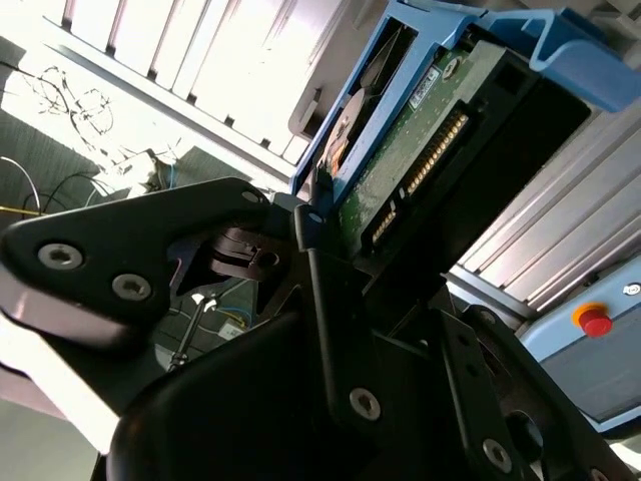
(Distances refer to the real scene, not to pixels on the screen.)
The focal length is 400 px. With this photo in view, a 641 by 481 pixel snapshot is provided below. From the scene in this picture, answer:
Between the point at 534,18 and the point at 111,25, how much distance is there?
0.367m

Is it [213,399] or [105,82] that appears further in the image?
[105,82]

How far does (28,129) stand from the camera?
127.4cm

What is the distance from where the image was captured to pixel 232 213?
102 mm

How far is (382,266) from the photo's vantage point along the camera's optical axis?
107 mm

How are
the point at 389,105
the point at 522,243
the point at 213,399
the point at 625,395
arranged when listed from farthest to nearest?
the point at 625,395 → the point at 522,243 → the point at 389,105 → the point at 213,399

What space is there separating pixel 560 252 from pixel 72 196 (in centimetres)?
150.3

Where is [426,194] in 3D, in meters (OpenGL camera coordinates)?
(0.027, 0.011, -0.099)

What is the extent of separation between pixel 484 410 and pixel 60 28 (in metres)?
0.431

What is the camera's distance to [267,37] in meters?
0.340

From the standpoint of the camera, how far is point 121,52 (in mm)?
352

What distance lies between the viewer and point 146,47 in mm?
349

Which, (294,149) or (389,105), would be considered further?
(294,149)

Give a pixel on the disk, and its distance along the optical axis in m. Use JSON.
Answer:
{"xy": [401, 150], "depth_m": 0.118}

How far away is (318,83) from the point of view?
0.349 m

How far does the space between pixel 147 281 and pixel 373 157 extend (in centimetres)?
9.0

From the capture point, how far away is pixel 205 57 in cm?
35.1

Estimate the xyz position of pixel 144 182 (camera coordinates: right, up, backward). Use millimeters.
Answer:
(-591, 188, -1334)
